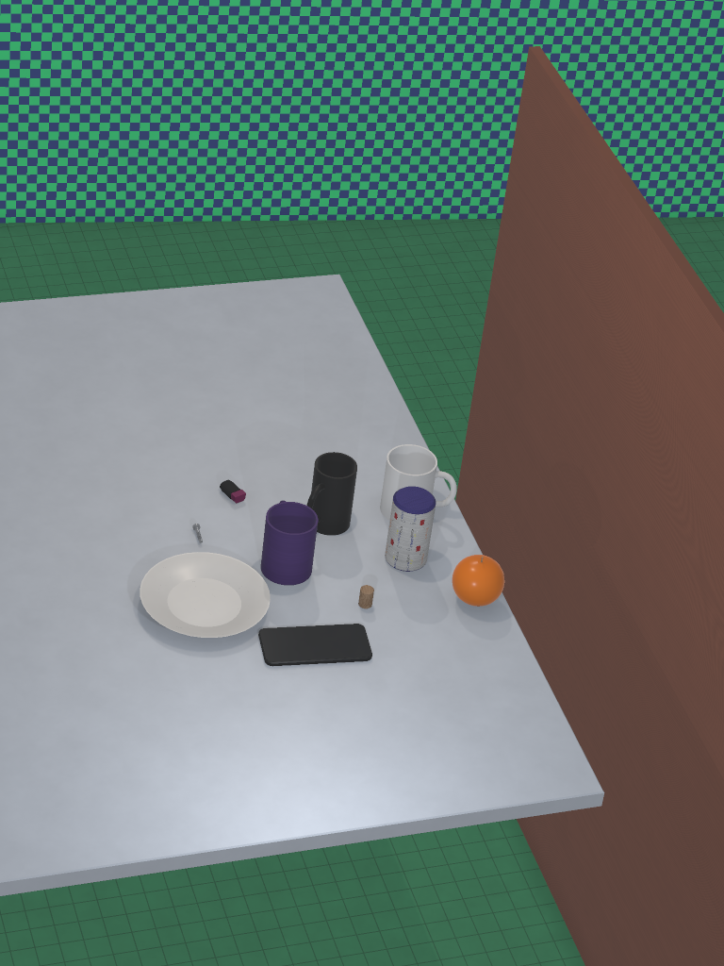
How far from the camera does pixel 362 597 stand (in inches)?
156.37

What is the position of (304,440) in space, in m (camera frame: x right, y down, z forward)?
(-0.093, -0.070, 4.298)

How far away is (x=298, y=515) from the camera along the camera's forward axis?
401.9 cm

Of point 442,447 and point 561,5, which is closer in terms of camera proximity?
point 442,447

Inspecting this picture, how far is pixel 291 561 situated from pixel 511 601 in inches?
39.14

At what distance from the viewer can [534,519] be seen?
15.513ft

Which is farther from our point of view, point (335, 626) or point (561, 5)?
point (561, 5)

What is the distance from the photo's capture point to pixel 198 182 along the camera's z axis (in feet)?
21.087

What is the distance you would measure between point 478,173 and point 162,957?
2586 millimetres

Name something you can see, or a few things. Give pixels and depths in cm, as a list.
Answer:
- mug [413,474]: 418.5 cm
- cylinder [366,596]: 396.8 cm

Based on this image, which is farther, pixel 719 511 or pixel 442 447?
pixel 442 447

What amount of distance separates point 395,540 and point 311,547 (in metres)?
0.136

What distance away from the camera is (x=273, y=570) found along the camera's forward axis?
13.113ft

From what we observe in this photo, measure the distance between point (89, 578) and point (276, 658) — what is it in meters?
0.327

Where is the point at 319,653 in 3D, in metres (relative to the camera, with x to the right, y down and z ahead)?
(-0.063, 0.251, 3.883)

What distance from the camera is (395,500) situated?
4.004 m

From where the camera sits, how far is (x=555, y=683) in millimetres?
4714

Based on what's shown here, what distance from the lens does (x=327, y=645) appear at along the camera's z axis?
12.788 ft
